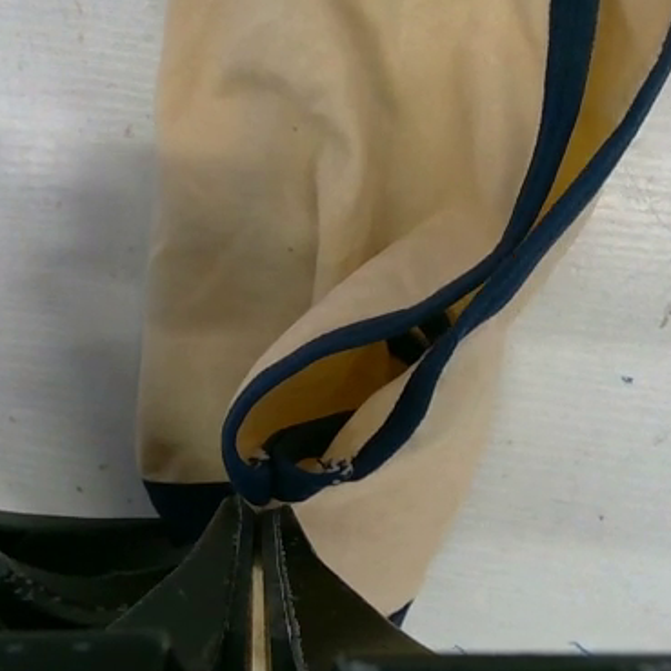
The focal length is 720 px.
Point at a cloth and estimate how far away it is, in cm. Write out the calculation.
Position in the image: (399, 115)
Edge pixels: (158, 122), (547, 271)
Size in the image = sqrt((547 - 158)^2 + (271 - 122)^2) = 417 px
Physical size: about 10.0 cm
Depth = focal length * physical size / size in the image = 720 * 10.0 / 417 = 17.3 cm
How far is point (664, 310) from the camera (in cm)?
17.3
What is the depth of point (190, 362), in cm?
19.9
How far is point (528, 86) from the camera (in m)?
0.150
